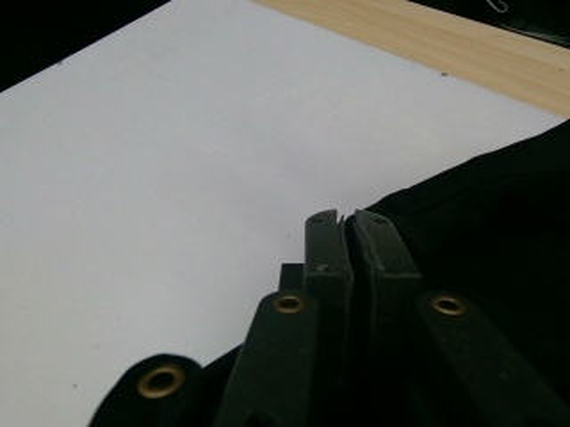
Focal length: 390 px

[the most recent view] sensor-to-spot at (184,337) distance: 5.4 in
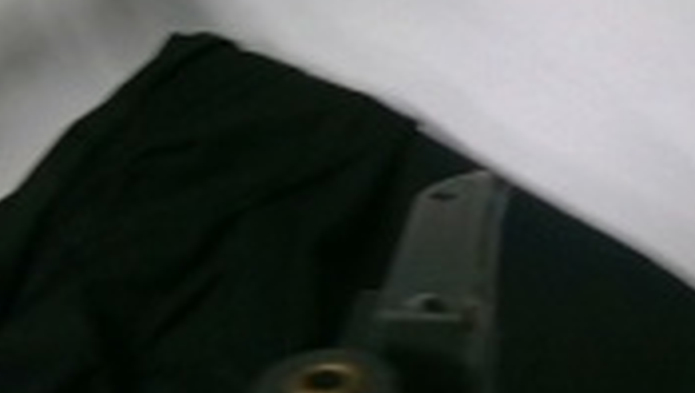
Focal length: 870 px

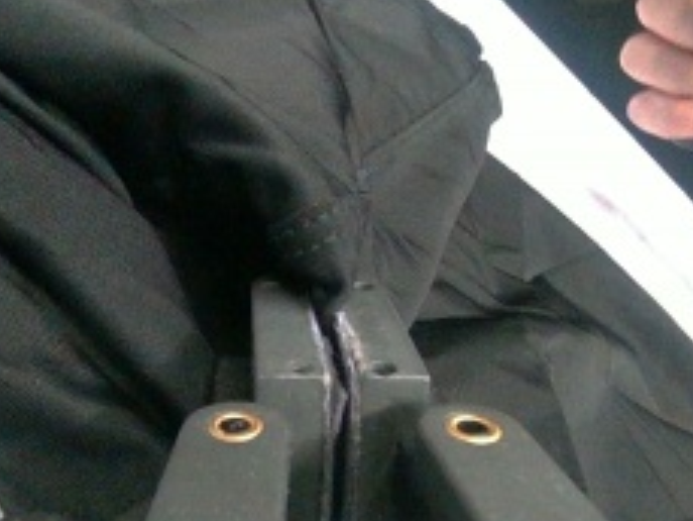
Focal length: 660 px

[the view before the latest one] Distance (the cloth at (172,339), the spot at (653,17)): 5.7 in
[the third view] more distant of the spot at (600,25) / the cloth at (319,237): the spot at (600,25)
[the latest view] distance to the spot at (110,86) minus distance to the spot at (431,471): 1.0 in
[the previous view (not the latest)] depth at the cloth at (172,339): 9.1 in
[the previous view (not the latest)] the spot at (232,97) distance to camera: 10.0 in
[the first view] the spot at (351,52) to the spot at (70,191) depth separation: 1.6 in
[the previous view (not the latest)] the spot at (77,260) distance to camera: 10.0 in
